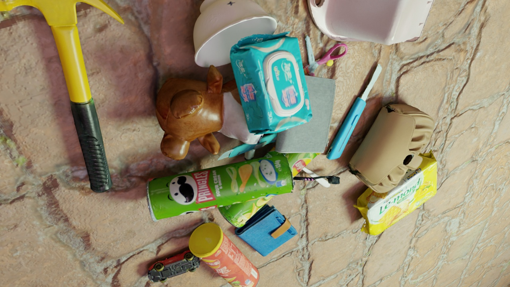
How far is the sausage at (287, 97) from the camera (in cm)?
63.6
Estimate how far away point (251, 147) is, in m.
0.618
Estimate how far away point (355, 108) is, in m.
0.740
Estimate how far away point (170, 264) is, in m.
0.728
